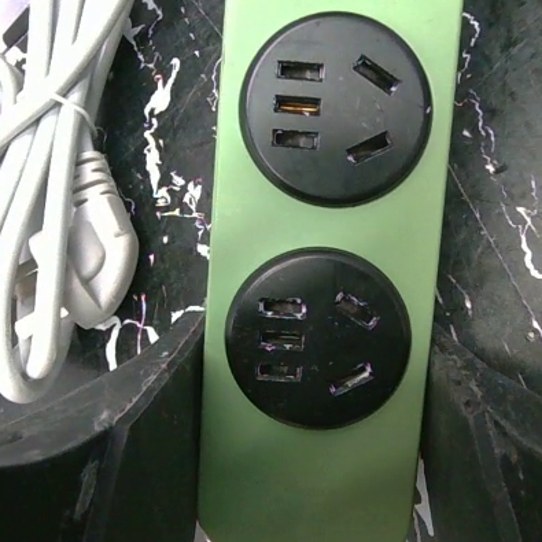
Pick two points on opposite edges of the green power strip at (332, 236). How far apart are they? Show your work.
Physical size ~ 4.4 cm
Endpoints: (211, 229), (439, 244)
Size in pixels = sqrt((439 - 211)**2 + (244 - 229)**2) = 228 px
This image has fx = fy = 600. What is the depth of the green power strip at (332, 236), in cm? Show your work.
Depth = focal length * physical size / size in pixels = 600 * 4.4 / 228 = 11.6 cm
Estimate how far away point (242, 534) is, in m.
0.121
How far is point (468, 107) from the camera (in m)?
0.158
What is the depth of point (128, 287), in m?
0.203
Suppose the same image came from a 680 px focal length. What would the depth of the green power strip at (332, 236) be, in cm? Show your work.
Depth = focal length * physical size / size in pixels = 680 * 4.4 / 228 = 13.1 cm
